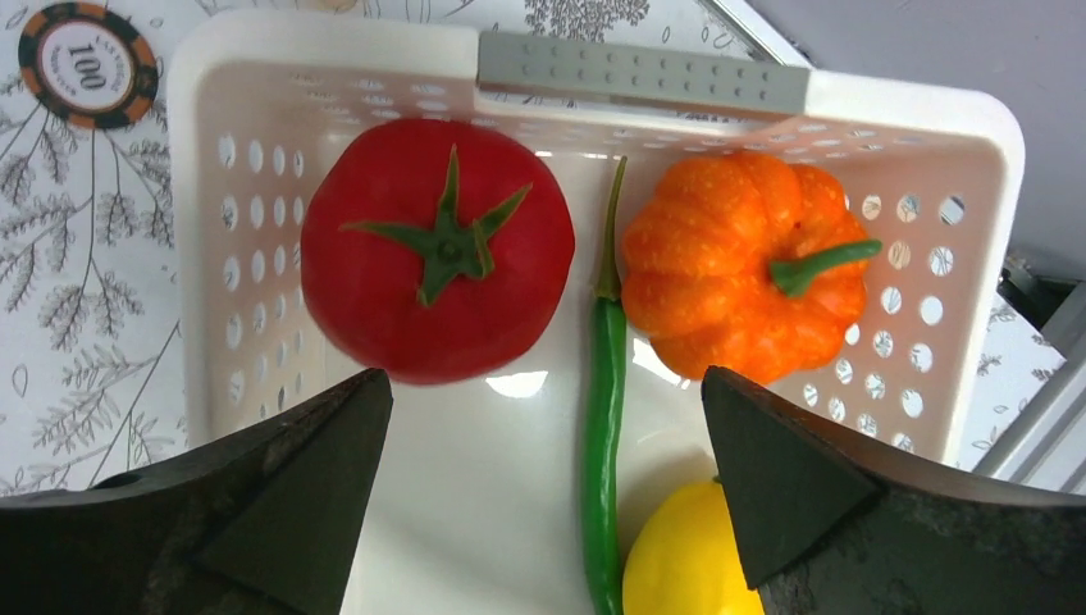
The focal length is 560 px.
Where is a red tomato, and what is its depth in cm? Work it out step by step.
Location: (378, 237)
Edge pixels: (308, 210), (560, 294)
Size in the image = √((560 − 308)² + (294 − 210)²) = 266 px
Actual size ≈ 7.4 cm
Depth = focal length × actual size ÷ size in the image = 560 × 7.4 ÷ 266 = 15.6 cm
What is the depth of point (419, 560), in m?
0.234
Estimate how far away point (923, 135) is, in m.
0.142
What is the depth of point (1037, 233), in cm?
27.0
